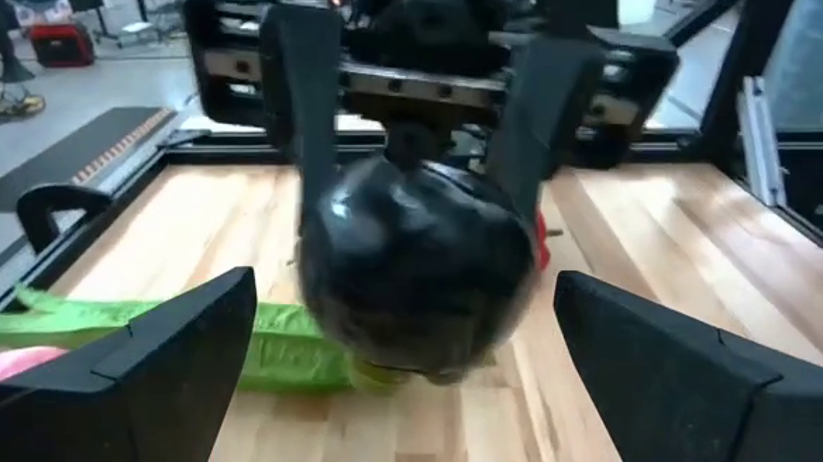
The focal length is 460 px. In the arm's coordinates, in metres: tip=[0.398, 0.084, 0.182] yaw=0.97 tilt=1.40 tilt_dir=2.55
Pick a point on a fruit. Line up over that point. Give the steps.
Fruit: pixel (413, 272)
Where the gripper would land: (417, 291)
Gap right in the image ≈ -0.001 m
Gap up in the image ≈ -0.003 m
Image right, in the arm's axes = (cos(yaw), sin(yaw)) = (cos(0.97), sin(0.97)) = (0.565, 0.825)
Image up, in the arm's axes = (-sin(yaw), cos(yaw)) = (-0.825, 0.565)
Move = gap right × image right + gap up × image up = -0.001 × (0.565, 0.825) + (-0.003) × (-0.825, 0.565) = (0.002, -0.003) m
Goal = tip + move = (0.398, 0.084) + (0.002, -0.003) = (0.400, 0.081) m
Distance to move = √(0.002² + (-0.003)²) = 0.004 m
Lined up before the move (within 0.02 m)? 0.004 < 0.02, so yes
